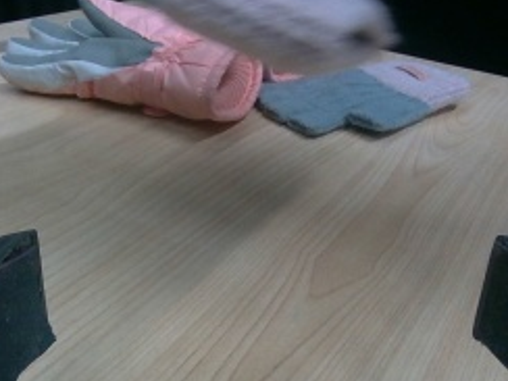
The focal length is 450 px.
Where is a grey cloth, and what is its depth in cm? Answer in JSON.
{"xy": [321, 105], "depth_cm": 31.6}
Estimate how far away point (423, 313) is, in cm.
17.3
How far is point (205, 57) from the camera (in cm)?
28.0
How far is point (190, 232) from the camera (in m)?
0.209
